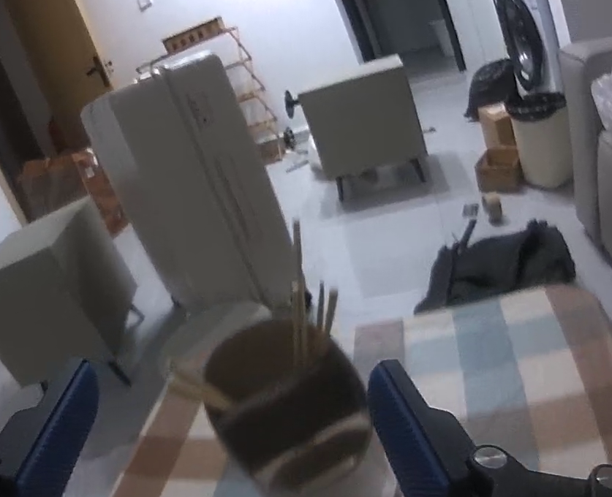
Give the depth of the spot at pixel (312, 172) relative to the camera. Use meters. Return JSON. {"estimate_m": 2.30}
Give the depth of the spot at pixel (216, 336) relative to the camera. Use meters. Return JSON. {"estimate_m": 0.97}
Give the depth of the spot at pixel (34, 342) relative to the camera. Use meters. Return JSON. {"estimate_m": 1.06}
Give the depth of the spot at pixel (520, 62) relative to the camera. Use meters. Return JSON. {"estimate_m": 1.78}
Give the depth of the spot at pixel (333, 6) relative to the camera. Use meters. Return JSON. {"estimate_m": 2.49}
